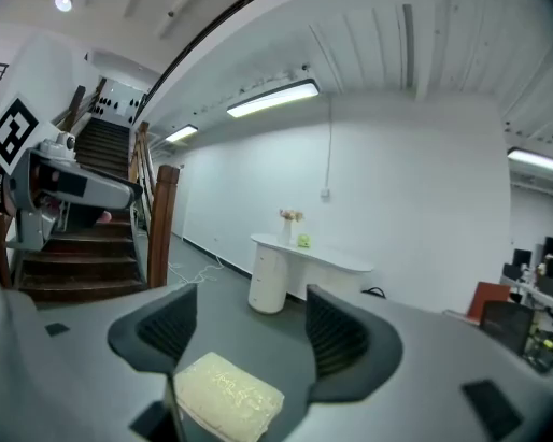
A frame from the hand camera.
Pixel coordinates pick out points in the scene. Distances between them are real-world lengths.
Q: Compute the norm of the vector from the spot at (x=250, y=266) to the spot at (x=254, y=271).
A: roughly 0.69 m
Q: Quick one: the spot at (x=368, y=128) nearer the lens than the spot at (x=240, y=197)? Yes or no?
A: Yes
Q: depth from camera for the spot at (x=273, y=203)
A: 2.14 m from the camera.
